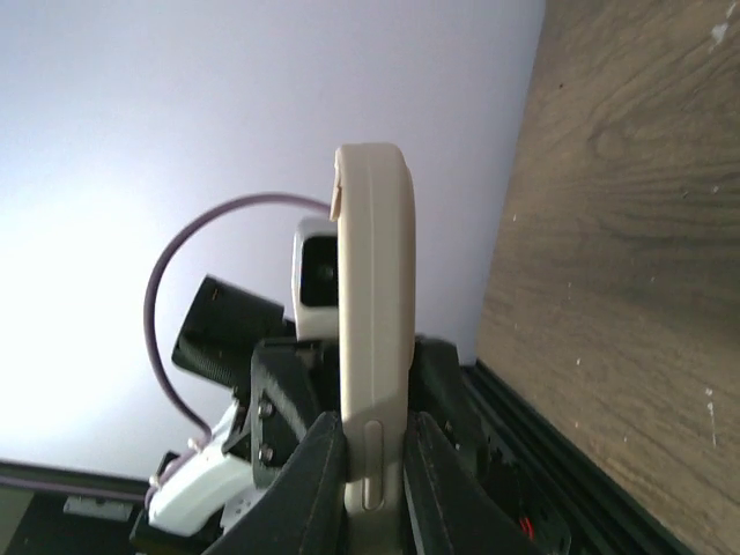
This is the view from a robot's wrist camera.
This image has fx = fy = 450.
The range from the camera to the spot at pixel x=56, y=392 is 0.722 metres.
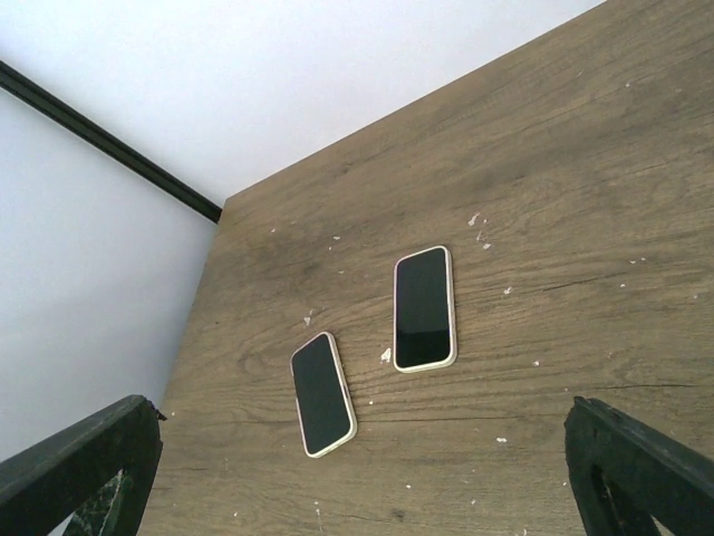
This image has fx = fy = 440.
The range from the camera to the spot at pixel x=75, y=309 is 0.776 metres.
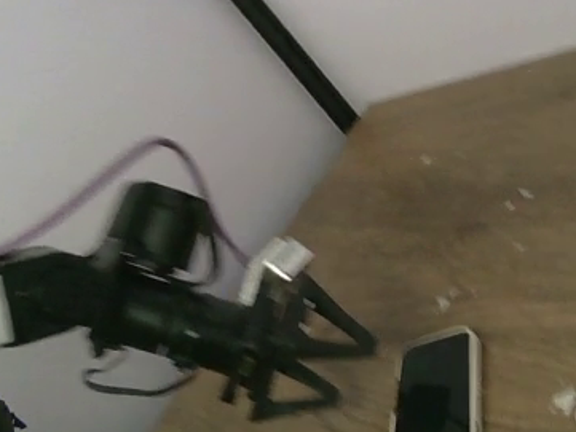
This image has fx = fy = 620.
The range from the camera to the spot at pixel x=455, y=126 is 0.786 metres.
